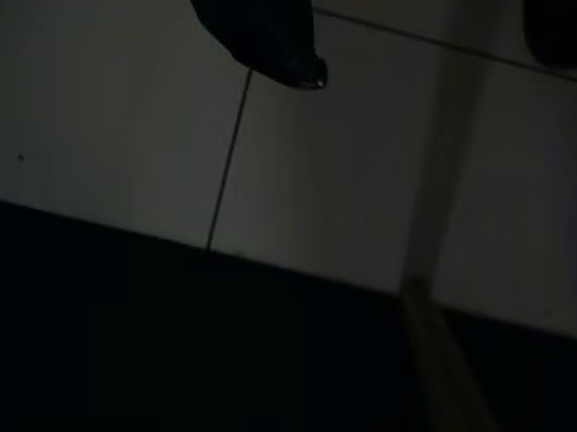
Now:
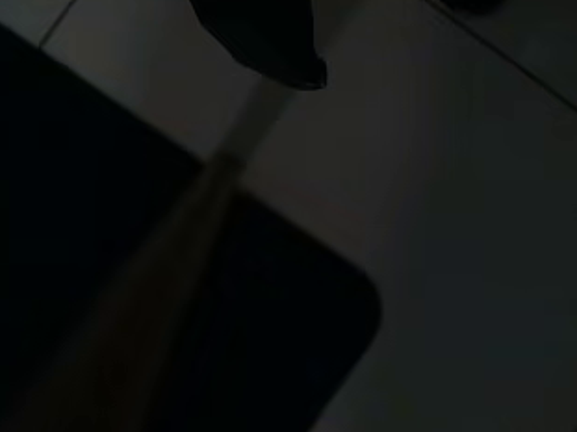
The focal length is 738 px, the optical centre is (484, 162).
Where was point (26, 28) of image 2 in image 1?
[190, 235]
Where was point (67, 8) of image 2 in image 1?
[219, 202]
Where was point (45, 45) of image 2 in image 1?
[212, 244]
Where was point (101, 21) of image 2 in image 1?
[253, 202]
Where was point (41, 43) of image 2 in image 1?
[208, 243]
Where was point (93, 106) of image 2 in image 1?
[282, 283]
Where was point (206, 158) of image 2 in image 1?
[397, 290]
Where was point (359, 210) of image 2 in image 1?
[547, 282]
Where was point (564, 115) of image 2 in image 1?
out of view
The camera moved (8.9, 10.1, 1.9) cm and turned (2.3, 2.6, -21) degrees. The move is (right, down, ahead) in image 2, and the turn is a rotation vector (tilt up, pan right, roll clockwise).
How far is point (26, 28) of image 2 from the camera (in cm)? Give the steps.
Same point in image 1: (190, 235)
Lens distortion: too large to triangulate
Depth by eye ≈ 62.1 cm
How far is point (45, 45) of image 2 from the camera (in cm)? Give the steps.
Same point in image 1: (212, 244)
Lens distortion: too large to triangulate
Depth by eye ≈ 61.9 cm
